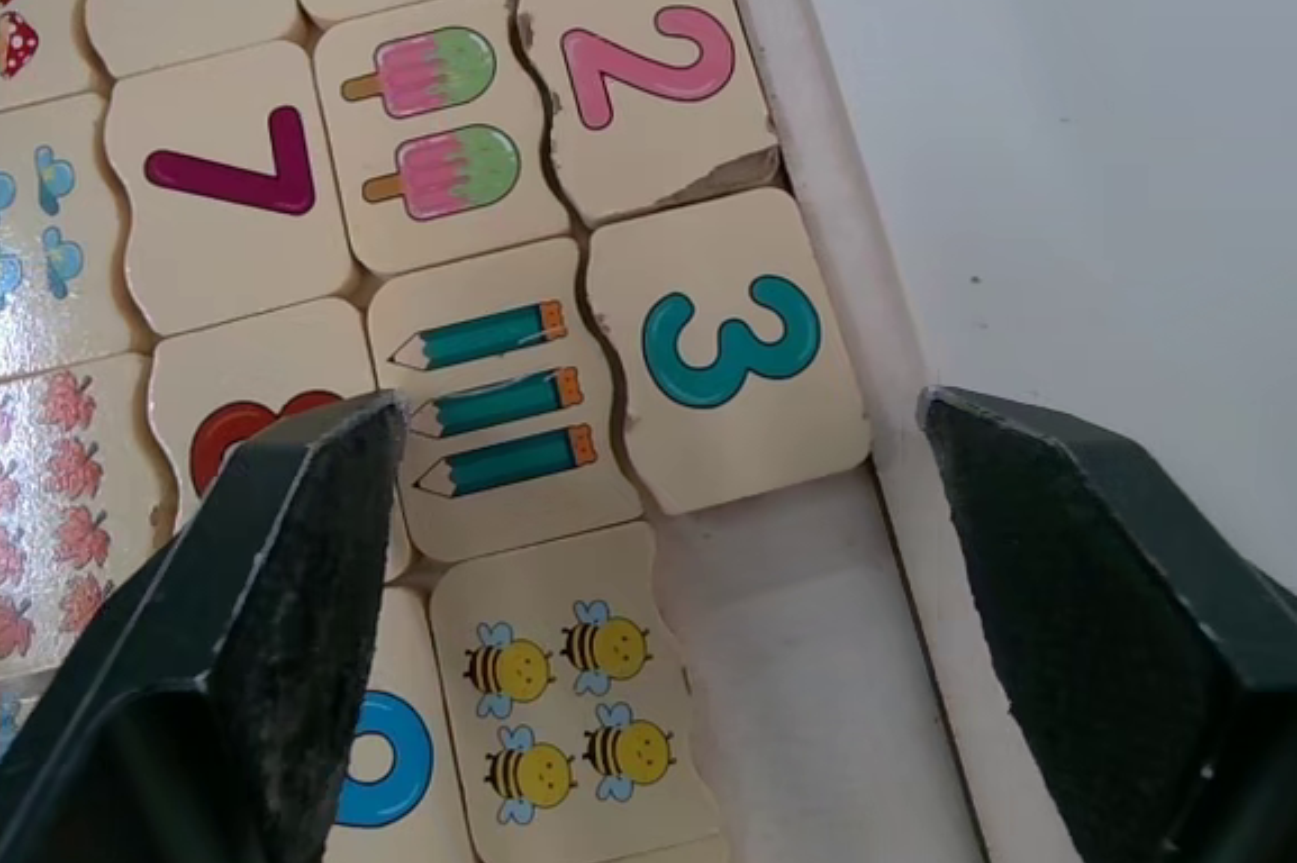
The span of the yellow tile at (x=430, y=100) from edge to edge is 26 mm.
